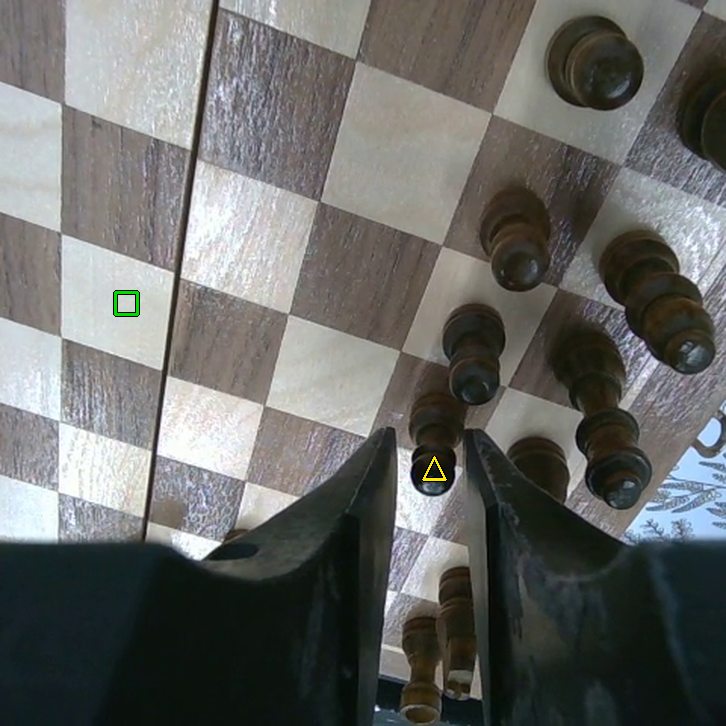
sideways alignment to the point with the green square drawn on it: left by 77 millimeters
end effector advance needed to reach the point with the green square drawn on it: 29 millimeters
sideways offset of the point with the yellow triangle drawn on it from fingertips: right by 2 millimeters
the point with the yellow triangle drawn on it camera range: 141 millimeters
